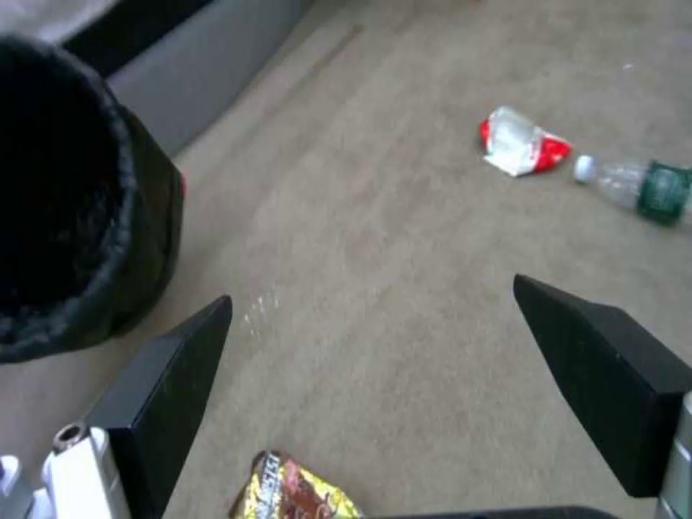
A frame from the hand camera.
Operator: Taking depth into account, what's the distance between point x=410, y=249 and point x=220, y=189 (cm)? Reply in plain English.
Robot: As the crow flies, point x=410, y=249 to point x=220, y=189 is 44.8 cm.
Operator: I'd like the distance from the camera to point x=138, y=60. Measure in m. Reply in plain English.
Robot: The z-distance from the camera to point x=138, y=60 is 0.794 m.
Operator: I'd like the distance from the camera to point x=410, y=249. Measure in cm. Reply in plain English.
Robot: From the viewpoint of this photo, point x=410, y=249 is 60.3 cm away.
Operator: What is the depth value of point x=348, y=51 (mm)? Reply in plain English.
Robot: From the lens, point x=348, y=51 is about 1032 mm away.
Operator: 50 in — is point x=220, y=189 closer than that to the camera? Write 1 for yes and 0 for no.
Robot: 1
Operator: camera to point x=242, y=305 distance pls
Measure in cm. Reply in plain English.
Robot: From the viewpoint of this photo, point x=242, y=305 is 60.7 cm away.
